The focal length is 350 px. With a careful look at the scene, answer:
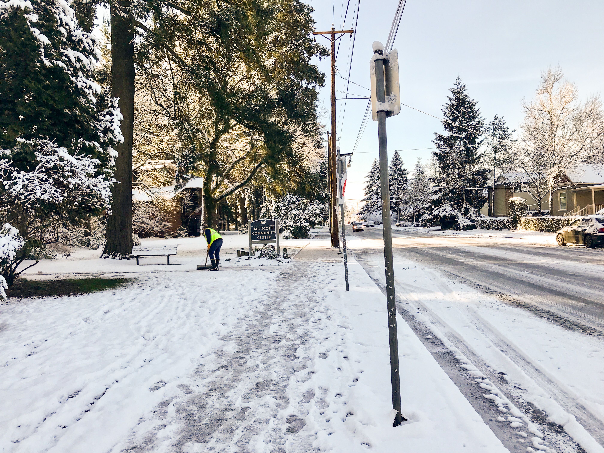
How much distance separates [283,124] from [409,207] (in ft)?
171

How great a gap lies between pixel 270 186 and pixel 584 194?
1375 inches

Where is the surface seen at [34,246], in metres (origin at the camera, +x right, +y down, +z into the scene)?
(-5.90, 0.45, 7.65)

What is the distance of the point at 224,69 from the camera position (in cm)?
1500

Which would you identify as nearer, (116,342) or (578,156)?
(116,342)

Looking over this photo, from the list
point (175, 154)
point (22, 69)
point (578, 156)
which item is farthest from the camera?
point (578, 156)

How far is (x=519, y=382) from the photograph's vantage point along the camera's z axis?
11.2 ft

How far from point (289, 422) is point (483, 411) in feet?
5.37

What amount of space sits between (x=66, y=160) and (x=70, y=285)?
3532 millimetres

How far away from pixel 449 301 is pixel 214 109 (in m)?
12.1

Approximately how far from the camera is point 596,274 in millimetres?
8891

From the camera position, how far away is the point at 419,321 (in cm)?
552

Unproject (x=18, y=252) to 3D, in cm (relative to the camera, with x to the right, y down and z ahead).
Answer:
(-642, 58, 785)

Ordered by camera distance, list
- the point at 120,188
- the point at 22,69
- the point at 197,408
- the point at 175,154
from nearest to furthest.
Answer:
the point at 197,408 → the point at 22,69 → the point at 120,188 → the point at 175,154

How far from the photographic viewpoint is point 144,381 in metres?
3.61

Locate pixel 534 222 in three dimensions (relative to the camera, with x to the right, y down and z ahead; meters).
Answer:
(18.44, -0.35, 27.52)

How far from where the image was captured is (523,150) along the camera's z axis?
3172 cm

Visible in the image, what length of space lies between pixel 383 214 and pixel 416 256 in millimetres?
12373

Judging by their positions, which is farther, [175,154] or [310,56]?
[310,56]

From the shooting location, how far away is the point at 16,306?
6785mm

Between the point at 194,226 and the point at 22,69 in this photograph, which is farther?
the point at 194,226

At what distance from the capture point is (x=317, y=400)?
3178mm

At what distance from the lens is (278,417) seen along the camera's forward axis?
2918 mm
